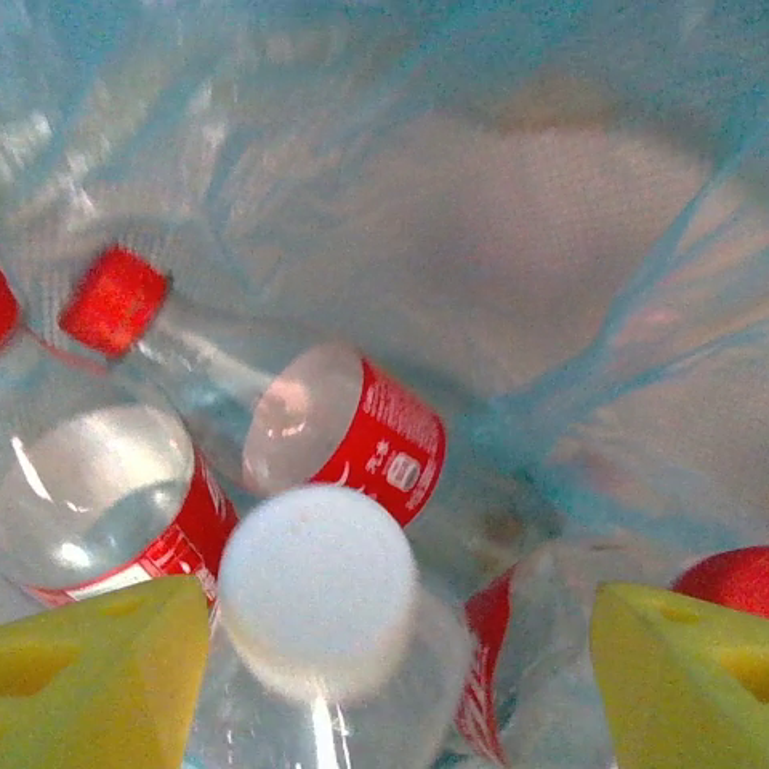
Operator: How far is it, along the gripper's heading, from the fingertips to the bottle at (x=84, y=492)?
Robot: approximately 2 inches
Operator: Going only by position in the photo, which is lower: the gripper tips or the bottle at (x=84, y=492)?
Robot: the gripper tips
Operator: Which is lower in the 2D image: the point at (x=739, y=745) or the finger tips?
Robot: the point at (x=739, y=745)
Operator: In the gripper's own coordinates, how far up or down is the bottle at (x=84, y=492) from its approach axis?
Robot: 1 inch down
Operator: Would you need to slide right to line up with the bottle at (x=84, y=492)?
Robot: no
